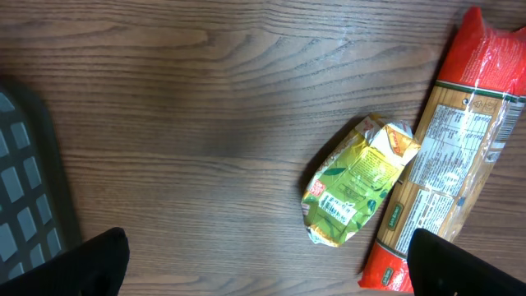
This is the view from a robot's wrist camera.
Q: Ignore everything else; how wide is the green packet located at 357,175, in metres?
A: 0.064 metres.
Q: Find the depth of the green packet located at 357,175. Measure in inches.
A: 9.6 inches.
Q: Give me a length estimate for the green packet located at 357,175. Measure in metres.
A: 0.139 metres.
